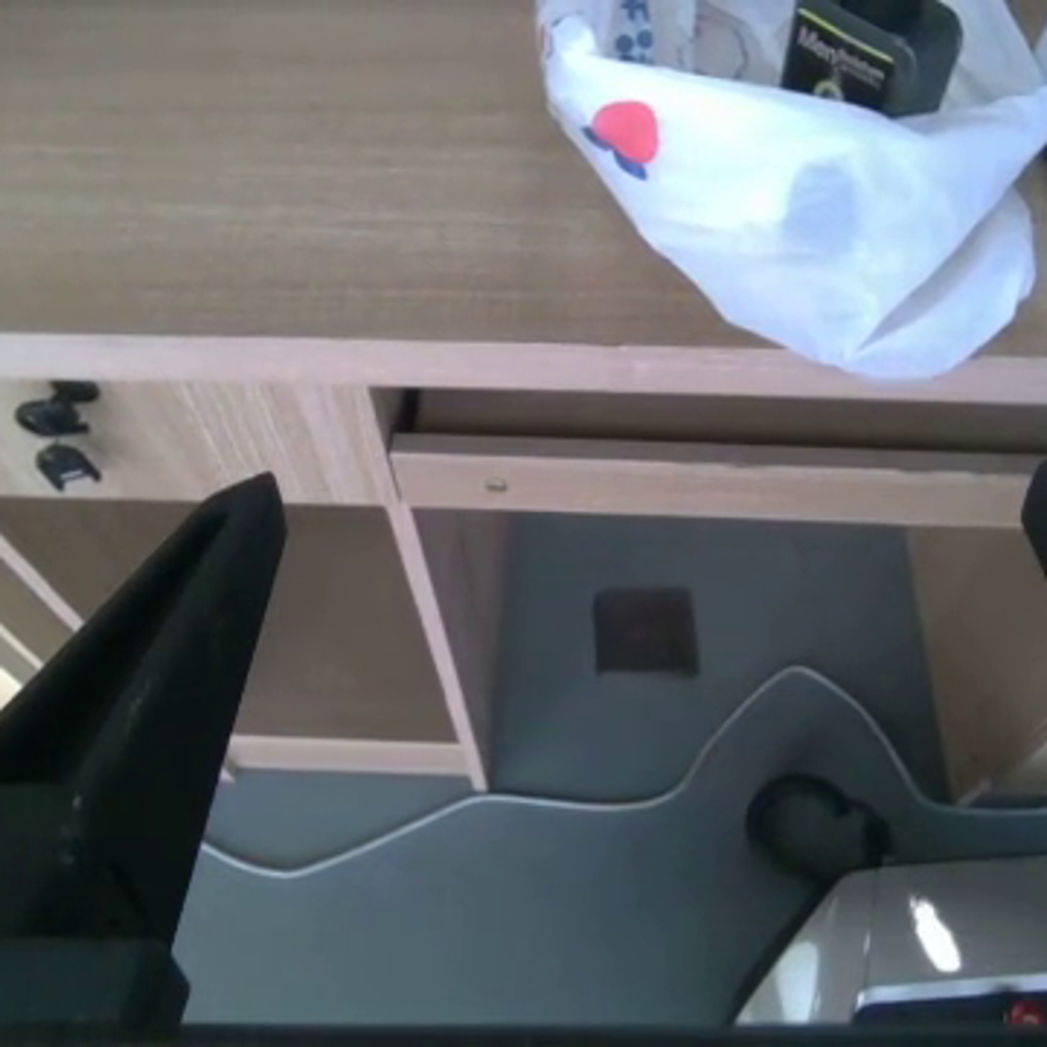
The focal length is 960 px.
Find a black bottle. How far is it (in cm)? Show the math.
Location: (873, 47)
Opposite edges: (786, 58), (955, 58)
Size in pixels = 955 - 786 = 169 px
Physical size ≈ 6.2 cm
Depth = focal length · physical size / size in pixels = 960 · 6.2 / 169 = 35.2 cm
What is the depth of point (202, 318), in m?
0.401
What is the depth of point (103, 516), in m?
0.698
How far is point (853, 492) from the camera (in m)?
0.500
